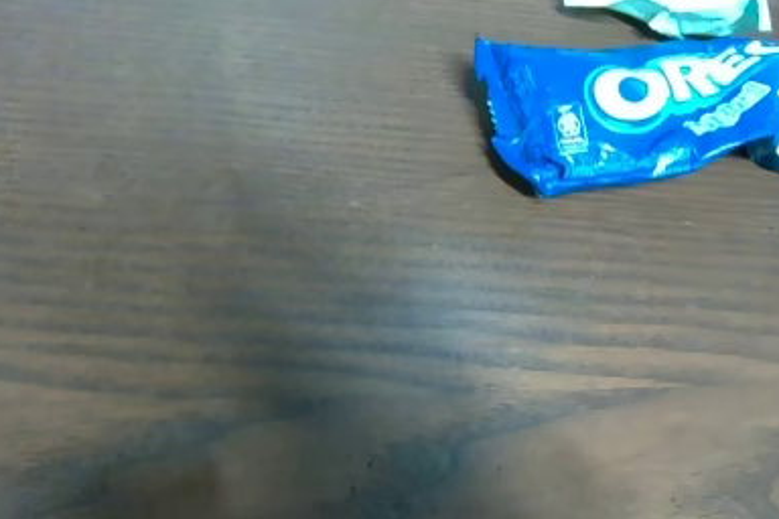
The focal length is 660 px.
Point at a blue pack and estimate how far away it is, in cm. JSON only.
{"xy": [619, 116], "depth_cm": 21.7}
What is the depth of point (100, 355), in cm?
17.8
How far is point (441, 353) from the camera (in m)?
0.196
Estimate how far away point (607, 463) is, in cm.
19.1
